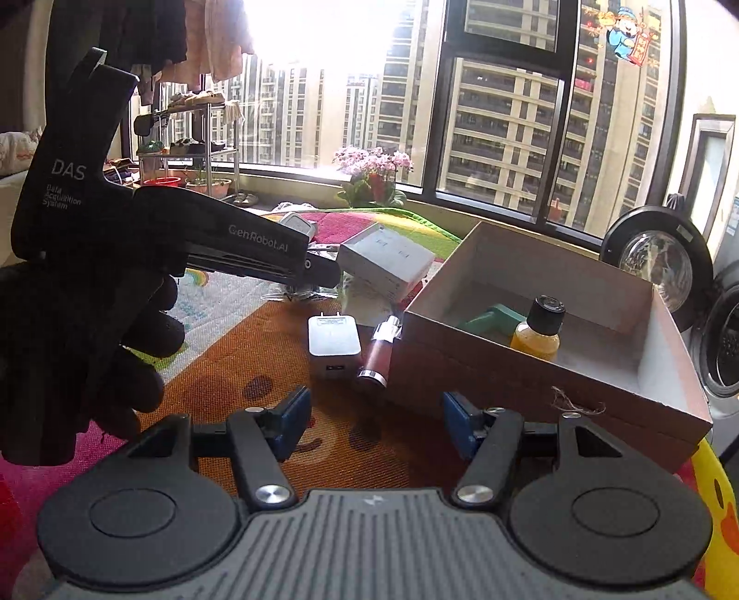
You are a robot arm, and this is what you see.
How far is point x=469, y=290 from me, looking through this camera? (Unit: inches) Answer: 13.2 in from the camera.
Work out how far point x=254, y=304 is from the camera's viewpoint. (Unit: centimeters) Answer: Roughly 29.0 cm from the viewpoint.
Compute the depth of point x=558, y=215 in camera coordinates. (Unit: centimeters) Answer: Point x=558, y=215 sits about 176.9 cm away.
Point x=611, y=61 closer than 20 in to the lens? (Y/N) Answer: N
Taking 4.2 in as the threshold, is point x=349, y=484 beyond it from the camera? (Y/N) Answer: Y
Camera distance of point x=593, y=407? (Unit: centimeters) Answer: It's roughly 13.9 cm from the lens.
